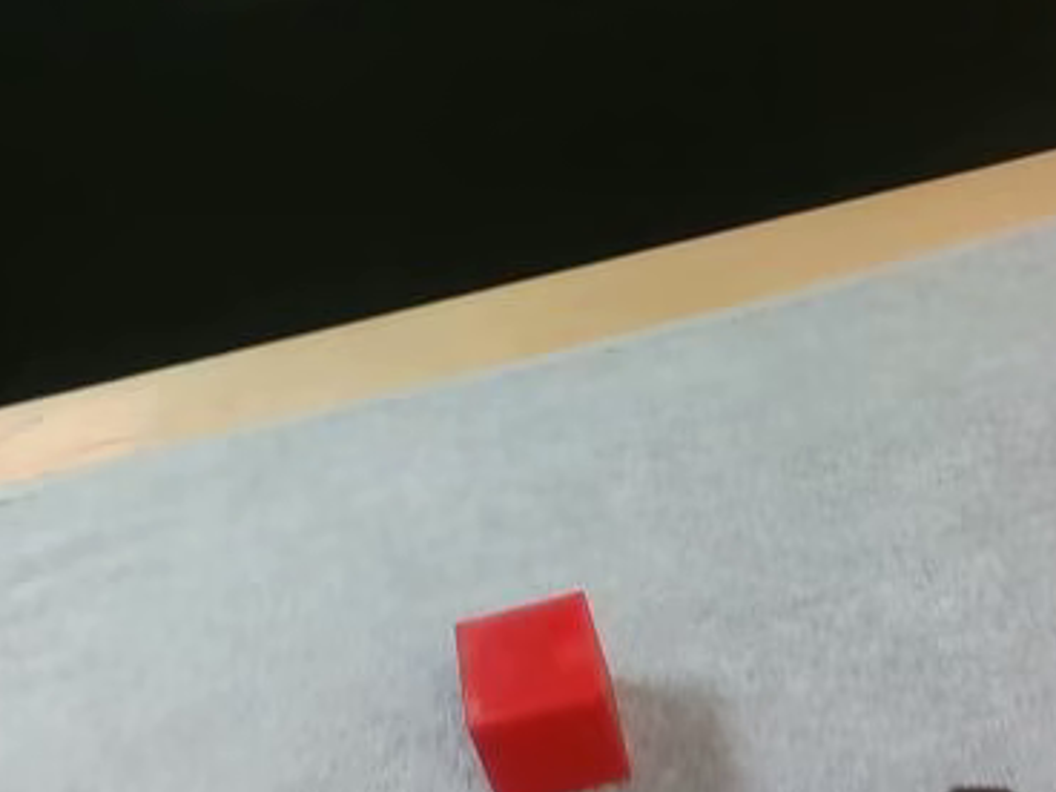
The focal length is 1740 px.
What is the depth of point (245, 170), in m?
0.867
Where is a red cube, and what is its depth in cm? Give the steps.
Pixel: (538, 698)
Opposite edges: (466, 722), (613, 683)
Size in the image = sqrt((613 - 466)^2 + (722 - 683)^2) = 152 px
Real size: about 4.0 cm
Distance = focal length * real size / size in the image = 1740 * 4.0 / 152 = 45.8 cm
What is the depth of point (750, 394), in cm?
59.1
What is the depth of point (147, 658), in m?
0.546
